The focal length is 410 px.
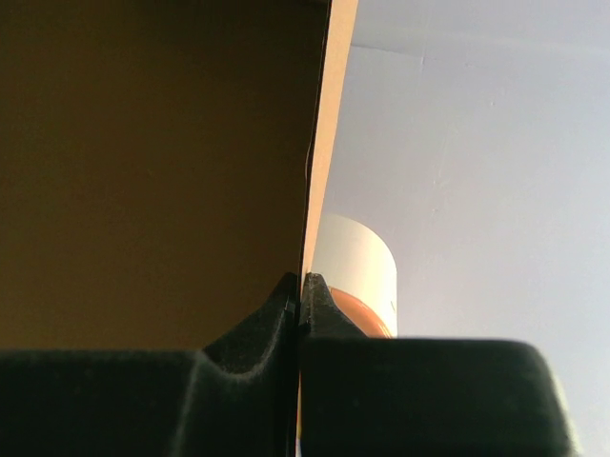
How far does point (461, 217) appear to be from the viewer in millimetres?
585

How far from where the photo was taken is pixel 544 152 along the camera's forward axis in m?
0.551

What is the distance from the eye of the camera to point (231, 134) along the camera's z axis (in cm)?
17.4

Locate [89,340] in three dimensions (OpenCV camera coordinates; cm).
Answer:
(-9.6, 5.0, 18.6)

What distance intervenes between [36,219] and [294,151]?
0.424 feet

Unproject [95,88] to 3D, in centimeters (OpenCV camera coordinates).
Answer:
(-9.3, -6.2, 18.7)

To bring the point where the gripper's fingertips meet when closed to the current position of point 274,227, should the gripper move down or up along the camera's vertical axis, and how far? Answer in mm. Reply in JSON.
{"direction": "up", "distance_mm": 20}

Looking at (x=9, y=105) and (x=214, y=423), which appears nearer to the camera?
(x=214, y=423)

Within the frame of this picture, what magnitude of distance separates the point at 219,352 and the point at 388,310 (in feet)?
1.226

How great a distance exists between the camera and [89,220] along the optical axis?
194 mm

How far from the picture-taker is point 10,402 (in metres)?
0.031

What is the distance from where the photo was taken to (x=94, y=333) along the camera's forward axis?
0.613 feet

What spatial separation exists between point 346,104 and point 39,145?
452mm

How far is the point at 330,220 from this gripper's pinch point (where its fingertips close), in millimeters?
376

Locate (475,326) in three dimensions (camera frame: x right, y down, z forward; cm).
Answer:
(25.7, 14.8, 61.0)

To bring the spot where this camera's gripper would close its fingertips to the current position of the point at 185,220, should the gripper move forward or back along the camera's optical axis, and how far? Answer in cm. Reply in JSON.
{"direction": "forward", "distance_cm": 3.2}

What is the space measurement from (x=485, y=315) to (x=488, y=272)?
0.067 m

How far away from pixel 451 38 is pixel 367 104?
139 millimetres

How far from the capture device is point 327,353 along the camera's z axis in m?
0.034

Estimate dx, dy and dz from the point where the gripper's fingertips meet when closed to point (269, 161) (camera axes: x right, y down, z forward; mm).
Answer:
(-13, -47, 22)

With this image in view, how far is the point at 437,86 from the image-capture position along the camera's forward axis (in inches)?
22.04

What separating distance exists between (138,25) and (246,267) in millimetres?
114

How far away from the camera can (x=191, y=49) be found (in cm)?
17.7

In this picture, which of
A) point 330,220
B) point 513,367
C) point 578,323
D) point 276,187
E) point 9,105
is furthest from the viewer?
point 578,323

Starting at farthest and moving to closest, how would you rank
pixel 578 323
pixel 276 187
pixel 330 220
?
1. pixel 578 323
2. pixel 330 220
3. pixel 276 187

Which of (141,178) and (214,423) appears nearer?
(214,423)

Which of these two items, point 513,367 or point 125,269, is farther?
point 125,269
